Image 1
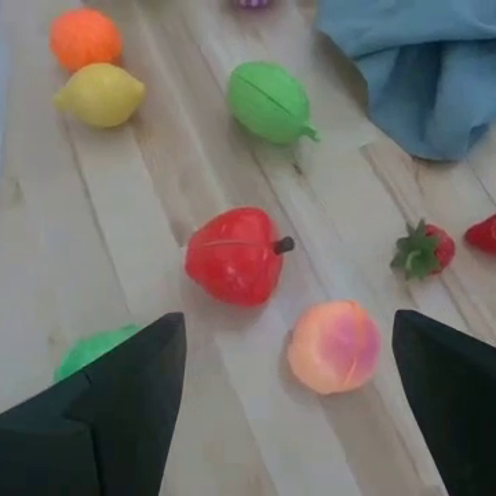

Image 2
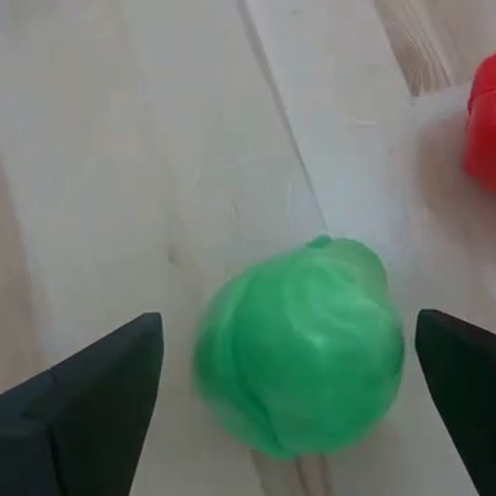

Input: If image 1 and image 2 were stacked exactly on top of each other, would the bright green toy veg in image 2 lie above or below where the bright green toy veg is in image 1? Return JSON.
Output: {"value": "below"}
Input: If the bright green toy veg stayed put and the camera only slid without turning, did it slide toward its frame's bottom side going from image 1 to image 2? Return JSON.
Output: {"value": "no"}
